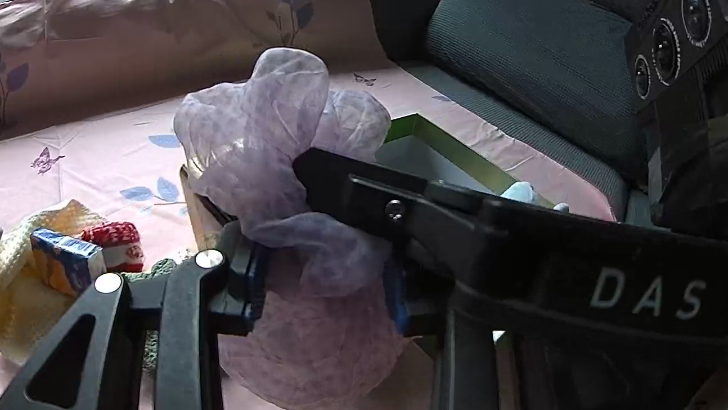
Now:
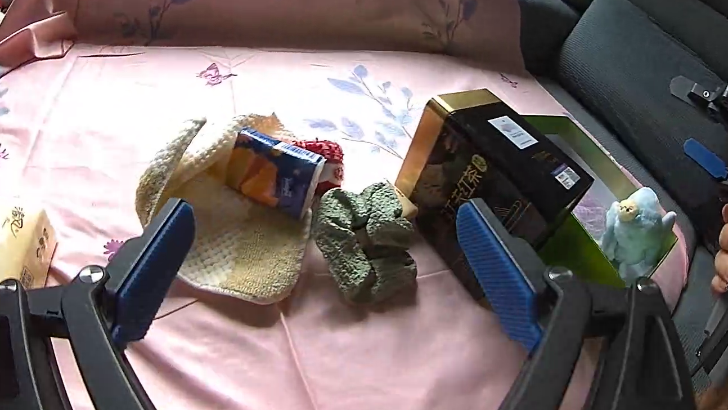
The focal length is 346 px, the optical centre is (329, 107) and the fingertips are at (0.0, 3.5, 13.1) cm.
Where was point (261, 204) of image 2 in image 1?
[70, 296]
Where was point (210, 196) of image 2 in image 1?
[32, 294]
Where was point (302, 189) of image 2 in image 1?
[85, 281]
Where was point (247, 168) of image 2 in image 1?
[46, 267]
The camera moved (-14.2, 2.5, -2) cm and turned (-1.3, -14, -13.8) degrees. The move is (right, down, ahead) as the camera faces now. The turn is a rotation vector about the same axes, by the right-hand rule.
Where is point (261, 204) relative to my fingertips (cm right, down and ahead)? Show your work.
In image 1: (70, 296)
Lens distortion: too large to triangulate
Estimated depth ≈ 27.5 cm
Right of the camera ≈ -5.6 cm
Down from the camera ≈ 8.0 cm
From the fingertips = (right, down, depth) - fingertips = (-5.6, 8.0, 27.5) - (0.0, 3.5, 13.1) = (-5.6, 4.5, 14.4) cm
Between the fingers? no
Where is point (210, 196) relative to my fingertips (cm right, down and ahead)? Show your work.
In image 1: (32, 294)
Lens distortion: too large to triangulate
Estimated depth ≈ 26.7 cm
Right of the camera ≈ -9.8 cm
Down from the camera ≈ 7.3 cm
From the fingertips = (right, down, depth) - fingertips = (-9.8, 7.3, 26.7) - (0.0, 3.5, 13.1) = (-9.8, 3.8, 13.6) cm
Between the fingers? no
